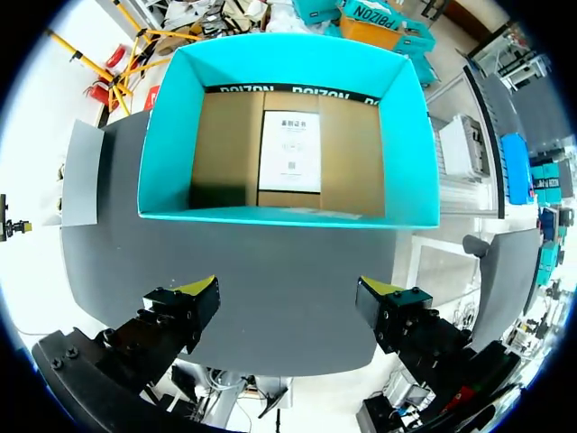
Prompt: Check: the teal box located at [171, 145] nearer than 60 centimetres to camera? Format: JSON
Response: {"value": true}

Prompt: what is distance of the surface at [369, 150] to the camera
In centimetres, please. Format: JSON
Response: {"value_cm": 34.8}

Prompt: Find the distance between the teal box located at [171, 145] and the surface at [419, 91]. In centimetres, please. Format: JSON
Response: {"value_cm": 41.1}

